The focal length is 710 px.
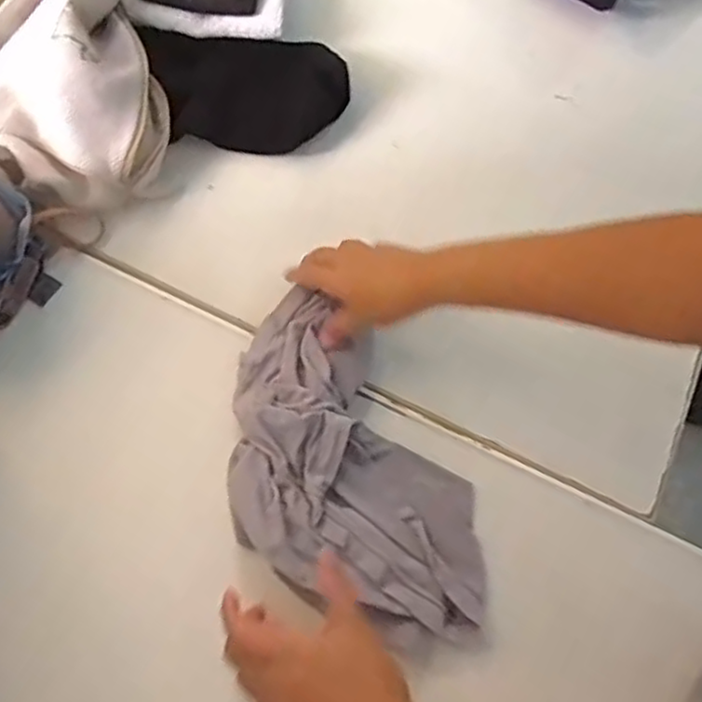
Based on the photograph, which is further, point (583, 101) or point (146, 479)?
point (583, 101)

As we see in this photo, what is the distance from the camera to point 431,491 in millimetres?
558

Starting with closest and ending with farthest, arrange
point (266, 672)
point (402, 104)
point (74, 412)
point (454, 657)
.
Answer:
point (266, 672) < point (454, 657) < point (74, 412) < point (402, 104)

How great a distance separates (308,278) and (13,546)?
323 mm

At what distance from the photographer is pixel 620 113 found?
69.6cm

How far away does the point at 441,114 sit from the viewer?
2.306 feet

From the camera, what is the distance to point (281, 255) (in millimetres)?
667

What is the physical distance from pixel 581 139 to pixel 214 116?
356 millimetres

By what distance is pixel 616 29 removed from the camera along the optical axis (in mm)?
717

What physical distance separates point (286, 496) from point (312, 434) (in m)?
0.048

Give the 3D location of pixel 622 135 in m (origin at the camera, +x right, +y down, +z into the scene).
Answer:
(0.259, -0.209, 0.693)

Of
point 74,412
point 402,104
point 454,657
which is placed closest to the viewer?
point 454,657

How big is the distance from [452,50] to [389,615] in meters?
0.526

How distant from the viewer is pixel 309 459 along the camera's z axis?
53.7 cm

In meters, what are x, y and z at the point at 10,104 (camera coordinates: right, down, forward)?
(-0.316, -0.228, 0.610)

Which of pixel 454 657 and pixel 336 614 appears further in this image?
pixel 454 657

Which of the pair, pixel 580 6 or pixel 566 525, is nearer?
pixel 566 525

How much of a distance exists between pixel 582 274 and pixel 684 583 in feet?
0.934

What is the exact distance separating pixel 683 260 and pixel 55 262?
0.490 m

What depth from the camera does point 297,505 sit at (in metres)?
0.522

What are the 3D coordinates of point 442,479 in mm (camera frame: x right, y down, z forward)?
(68, 96, 563)

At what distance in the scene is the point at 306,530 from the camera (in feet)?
1.697

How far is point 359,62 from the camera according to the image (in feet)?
2.296
